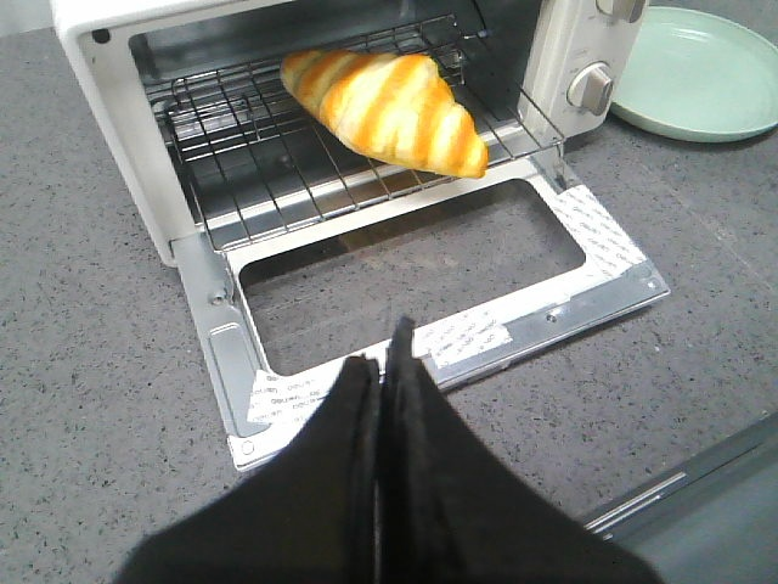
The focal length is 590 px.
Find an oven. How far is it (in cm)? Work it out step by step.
Location: (280, 225)
Endpoints: (150, 234), (630, 47)
Size in pixels = sqrt((630 - 150)^2 + (234 - 47)^2) = 515 px
Real size: about 35.4 cm
Distance from the camera = focal length * real size / size in pixels = 590 * 35.4 / 515 = 40.6 cm
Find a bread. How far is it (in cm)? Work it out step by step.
Location: (387, 104)
Endpoints: (375, 157), (396, 56)
Size in pixels = sqrt((396 - 375)^2 + (157 - 56)^2) = 103 px
Real size: about 6.3 cm
Distance from the camera = focal length * real size / size in pixels = 590 * 6.3 / 103 = 36.1 cm
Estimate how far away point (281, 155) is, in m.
0.470
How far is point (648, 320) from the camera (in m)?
0.410
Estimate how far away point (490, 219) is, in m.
0.465
